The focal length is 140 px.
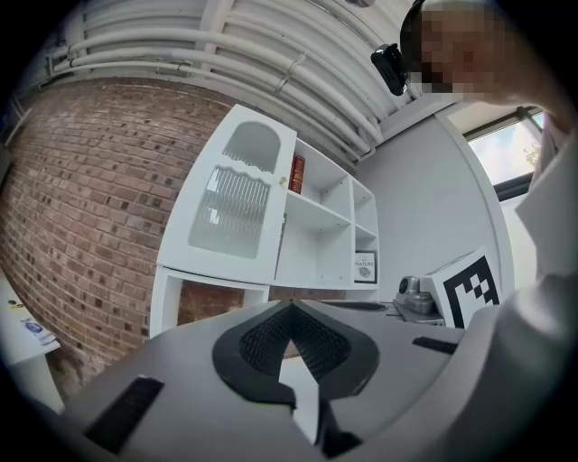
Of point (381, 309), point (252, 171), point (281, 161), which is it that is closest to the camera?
point (381, 309)

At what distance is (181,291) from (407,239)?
4.744ft

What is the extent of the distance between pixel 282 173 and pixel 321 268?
53.8cm

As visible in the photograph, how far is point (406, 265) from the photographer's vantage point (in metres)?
0.819

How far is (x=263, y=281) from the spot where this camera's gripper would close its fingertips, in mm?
271

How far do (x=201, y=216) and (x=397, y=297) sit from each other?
41.0 centimetres

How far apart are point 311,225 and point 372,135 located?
1046mm

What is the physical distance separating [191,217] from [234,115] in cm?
42.7

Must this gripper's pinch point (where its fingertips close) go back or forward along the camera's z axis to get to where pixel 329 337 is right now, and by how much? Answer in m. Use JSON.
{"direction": "back", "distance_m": 0.045}

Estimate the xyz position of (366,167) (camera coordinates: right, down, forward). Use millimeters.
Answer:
(873, -739, 1348)

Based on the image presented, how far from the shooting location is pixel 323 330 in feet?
0.228

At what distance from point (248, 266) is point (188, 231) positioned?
17.6 centimetres

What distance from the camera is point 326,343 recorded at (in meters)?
0.066

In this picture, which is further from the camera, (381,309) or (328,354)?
(381,309)

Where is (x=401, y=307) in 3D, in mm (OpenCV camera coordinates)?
(106, 71, 97)

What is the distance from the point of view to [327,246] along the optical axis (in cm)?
74.4

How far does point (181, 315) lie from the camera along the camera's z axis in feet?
1.456

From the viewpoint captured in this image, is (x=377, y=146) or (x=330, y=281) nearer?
(x=330, y=281)

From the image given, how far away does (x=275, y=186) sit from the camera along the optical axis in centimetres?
43.5

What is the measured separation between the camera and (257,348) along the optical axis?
6.5 cm

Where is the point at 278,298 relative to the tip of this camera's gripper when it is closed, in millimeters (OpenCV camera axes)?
(-66, 304, 582)

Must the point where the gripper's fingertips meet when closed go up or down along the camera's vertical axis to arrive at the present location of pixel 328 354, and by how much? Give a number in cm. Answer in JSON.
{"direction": "down", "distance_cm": 1.8}

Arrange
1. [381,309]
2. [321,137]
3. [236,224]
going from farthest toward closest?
[321,137] → [236,224] → [381,309]

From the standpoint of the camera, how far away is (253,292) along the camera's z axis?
445mm

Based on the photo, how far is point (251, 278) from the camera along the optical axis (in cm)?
34.3

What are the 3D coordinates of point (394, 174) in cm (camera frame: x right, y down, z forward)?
(98.9, -54.5, 104.8)

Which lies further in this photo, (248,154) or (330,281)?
(330,281)
